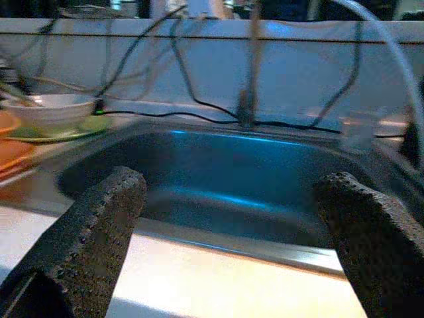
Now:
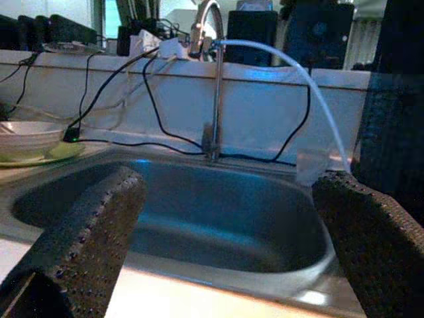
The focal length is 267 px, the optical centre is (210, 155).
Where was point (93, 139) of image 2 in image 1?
[119, 111]
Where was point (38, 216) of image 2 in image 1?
[79, 192]
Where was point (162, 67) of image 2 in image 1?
[191, 28]
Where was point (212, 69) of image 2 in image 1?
[247, 28]
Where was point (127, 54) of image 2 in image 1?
[149, 16]
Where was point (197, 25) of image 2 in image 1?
out of view
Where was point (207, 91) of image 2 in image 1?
[241, 53]
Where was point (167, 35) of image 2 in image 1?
out of view
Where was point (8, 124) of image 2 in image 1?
[35, 97]
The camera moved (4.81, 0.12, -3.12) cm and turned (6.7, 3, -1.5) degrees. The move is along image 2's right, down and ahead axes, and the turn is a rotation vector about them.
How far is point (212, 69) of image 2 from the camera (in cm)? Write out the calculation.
Match in image 1: (247, 28)
Lens distortion: small
Corrected for the turn = (247, 28) rotated by (-6.7, -3, 1.5) degrees = (234, 66)
Shift in x = 234 - 212 = 22 px
Pixels from centre = 234 - 210 = 24 px
Depth = (focal length · move right - pixels from centre · move ahead) / shift = (267 · 4.81 - 24 · (-3.12)) / 22 = (1284.27 - (-74.88)) / 22 = 1359.15 / 22 = 61.8 cm
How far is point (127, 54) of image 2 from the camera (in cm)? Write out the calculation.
Match in image 1: (149, 16)
Lens distortion: small
Corrected for the turn = (149, 16) rotated by (-6.7, -3, 1.5) degrees = (141, 50)
Shift in x = 141 - 127 = 14 px
Pixels from centre = 141 - 210 = -69 px
Depth = (focal length · move right - pixels from centre · move ahead) / shift = (267 · 4.81 - (-69) · (-3.12)) / 14 = (1284.27 - 215.28) / 14 = 1068.99 / 14 = 76.4 cm
